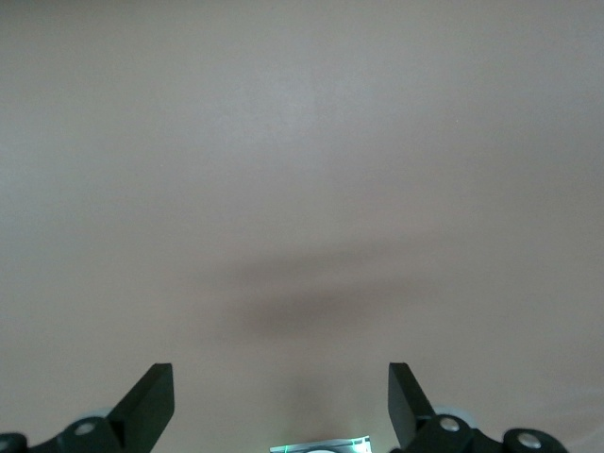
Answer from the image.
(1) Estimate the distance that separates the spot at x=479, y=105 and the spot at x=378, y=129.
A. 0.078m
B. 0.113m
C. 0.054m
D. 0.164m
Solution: D
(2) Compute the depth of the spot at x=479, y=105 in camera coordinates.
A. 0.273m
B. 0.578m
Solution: B
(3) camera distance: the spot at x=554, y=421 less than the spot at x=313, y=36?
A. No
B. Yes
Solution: A
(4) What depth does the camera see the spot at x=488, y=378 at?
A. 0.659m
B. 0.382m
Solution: A
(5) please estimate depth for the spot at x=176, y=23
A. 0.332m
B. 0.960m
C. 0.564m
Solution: C
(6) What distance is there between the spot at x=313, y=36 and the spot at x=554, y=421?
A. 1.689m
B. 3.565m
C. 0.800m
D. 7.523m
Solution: C
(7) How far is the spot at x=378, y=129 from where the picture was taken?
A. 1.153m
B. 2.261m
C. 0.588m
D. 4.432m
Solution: C
